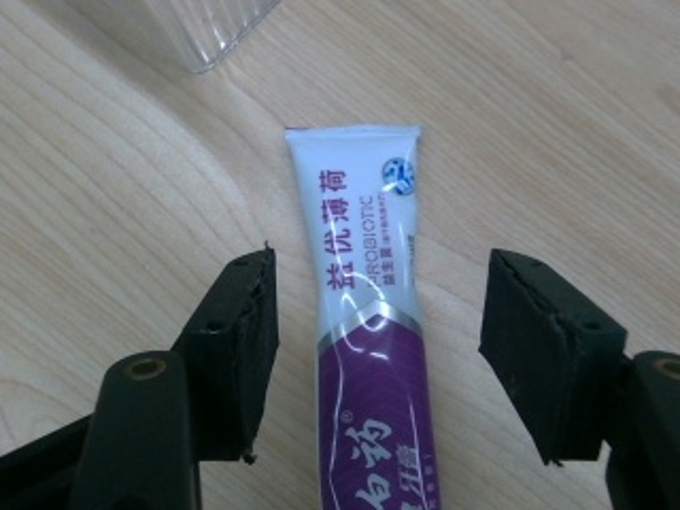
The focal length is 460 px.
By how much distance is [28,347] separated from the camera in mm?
155

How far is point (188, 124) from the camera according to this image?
0.551 ft

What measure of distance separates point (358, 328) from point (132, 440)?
3.32 inches

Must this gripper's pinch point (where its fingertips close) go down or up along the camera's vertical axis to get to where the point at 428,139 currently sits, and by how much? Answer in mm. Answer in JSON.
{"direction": "up", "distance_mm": 48}

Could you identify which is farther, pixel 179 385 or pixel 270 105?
pixel 270 105

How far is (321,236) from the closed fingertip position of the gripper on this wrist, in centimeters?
3.3

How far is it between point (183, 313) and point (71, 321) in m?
0.039

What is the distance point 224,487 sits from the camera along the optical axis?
147 millimetres

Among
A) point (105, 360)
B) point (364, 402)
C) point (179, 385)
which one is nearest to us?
point (179, 385)

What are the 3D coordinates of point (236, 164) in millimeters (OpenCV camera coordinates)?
(-37, -32, 165)

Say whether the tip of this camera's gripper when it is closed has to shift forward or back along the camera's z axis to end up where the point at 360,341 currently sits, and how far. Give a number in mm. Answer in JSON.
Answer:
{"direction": "forward", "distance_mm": 21}

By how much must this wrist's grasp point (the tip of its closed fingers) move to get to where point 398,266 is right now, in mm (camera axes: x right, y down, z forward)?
(8, -3, 26)

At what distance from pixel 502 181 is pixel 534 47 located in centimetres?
5.4

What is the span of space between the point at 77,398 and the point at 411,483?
0.110 meters

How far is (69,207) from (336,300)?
0.340 feet

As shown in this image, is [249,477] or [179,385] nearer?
[179,385]

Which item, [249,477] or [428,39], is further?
[428,39]

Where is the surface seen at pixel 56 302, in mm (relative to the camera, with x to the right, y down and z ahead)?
(-97, 16, 158)

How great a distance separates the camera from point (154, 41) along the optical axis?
0.570 ft

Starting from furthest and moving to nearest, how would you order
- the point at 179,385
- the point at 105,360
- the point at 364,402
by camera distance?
the point at 105,360
the point at 364,402
the point at 179,385

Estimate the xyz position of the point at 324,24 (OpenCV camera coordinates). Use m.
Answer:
(-0.006, -0.087, 0.173)

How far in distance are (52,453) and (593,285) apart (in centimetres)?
15.6

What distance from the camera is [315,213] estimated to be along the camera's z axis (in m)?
0.142

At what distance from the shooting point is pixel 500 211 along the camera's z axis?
6.30 inches

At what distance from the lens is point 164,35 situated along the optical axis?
0.144 metres

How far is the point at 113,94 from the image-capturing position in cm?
17.1

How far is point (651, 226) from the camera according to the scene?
158mm
